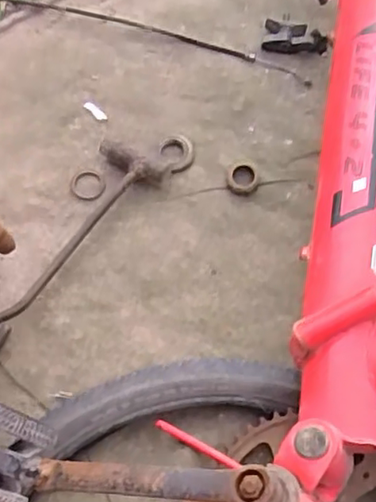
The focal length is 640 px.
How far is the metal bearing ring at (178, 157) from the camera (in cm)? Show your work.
Edge pixels: (169, 137), (185, 171)
True span ≈ 4.0 cm
Span in the image = √((185 − 169)² + (171 − 137)²) = 38 px
Distance = focal length × true span / span in the image = 640 × 4.0 / 38 = 67.4 cm
